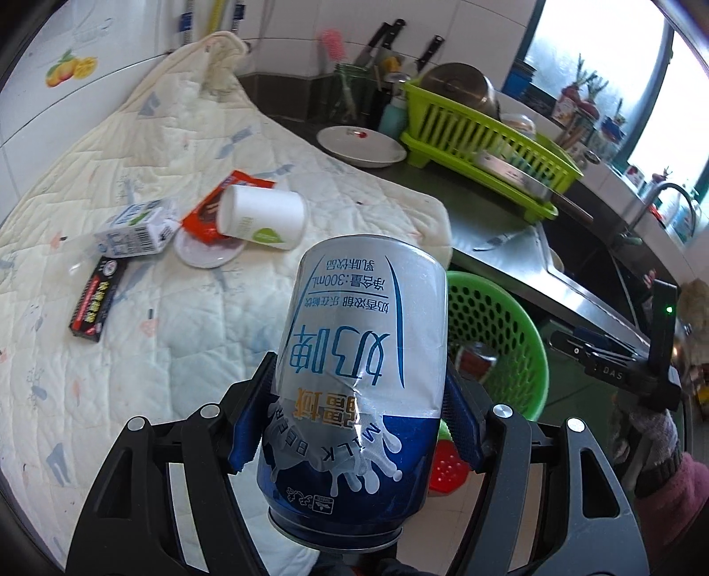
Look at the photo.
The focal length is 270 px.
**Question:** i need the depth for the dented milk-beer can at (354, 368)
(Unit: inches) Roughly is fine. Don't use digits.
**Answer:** Three inches.

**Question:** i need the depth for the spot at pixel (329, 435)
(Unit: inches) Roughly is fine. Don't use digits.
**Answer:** Three inches.

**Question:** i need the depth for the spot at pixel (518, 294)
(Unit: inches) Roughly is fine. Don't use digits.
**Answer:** Seventeen inches.

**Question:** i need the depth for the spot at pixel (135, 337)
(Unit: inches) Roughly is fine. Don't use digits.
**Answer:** Eight inches.

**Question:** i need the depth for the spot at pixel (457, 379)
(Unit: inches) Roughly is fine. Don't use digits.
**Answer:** Four inches.

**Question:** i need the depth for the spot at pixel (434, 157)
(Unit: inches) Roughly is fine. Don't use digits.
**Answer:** Twenty inches.

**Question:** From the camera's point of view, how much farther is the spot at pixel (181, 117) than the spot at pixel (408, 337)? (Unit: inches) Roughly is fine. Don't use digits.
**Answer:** Nine inches.

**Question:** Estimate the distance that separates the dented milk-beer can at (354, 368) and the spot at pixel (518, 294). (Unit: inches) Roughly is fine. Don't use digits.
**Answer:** Eighteen inches.

